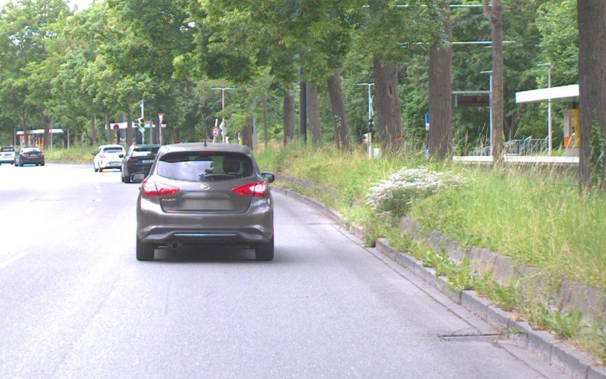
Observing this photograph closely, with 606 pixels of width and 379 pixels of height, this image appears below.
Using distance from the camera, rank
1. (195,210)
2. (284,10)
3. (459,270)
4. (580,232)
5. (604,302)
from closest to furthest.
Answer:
1. (604,302)
2. (580,232)
3. (459,270)
4. (195,210)
5. (284,10)

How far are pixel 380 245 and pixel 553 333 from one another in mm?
13147

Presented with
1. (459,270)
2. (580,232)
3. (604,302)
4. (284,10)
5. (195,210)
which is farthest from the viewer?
(284,10)

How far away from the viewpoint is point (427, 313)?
1715cm

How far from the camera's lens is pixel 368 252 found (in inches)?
1032

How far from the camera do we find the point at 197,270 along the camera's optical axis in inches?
871

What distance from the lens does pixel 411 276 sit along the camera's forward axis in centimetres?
2169

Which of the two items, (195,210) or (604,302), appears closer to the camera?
(604,302)

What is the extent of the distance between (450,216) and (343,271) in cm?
236

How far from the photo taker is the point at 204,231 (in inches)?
883

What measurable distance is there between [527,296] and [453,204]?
9679 mm

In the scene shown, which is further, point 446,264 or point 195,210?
point 195,210

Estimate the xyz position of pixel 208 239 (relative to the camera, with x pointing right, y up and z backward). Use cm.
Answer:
(-115, -61, -2246)

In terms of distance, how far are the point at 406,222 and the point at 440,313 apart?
1099 cm

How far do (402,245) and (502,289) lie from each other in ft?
28.3

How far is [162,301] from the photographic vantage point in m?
18.0

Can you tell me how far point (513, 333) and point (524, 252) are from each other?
12.8 ft

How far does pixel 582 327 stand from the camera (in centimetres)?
1313

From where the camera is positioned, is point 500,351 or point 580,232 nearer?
point 500,351

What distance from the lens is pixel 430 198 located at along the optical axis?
91.5 feet

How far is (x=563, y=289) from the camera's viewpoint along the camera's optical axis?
48.2 feet

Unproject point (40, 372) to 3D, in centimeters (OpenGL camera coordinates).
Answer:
(-177, -123, -1240)

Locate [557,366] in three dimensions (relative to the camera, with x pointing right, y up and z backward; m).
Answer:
(1.78, -1.23, -13.03)
